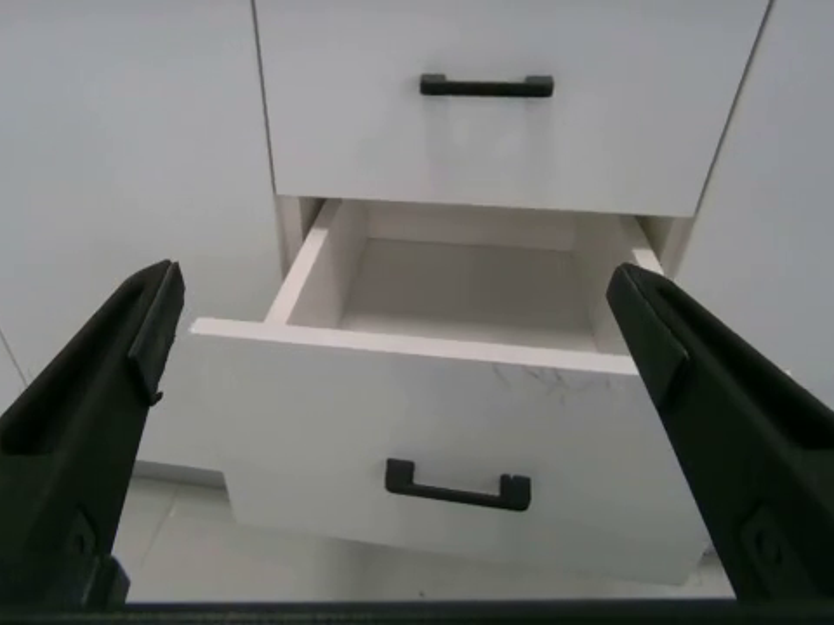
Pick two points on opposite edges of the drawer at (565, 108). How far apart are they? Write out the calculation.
True size: about 37.1 cm
Endpoints: (268, 108), (730, 108)
Size in the image = 730 - 268 = 462 px
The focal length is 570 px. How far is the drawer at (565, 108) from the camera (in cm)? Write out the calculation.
Distance = focal length * true size / size in the image = 570 * 37.1 / 462 = 45.8 cm
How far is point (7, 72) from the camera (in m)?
0.51
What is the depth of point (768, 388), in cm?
9.8
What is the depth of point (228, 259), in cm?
58.9
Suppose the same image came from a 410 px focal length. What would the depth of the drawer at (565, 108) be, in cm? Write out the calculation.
Distance = focal length * true size / size in the image = 410 * 37.1 / 462 = 32.9 cm
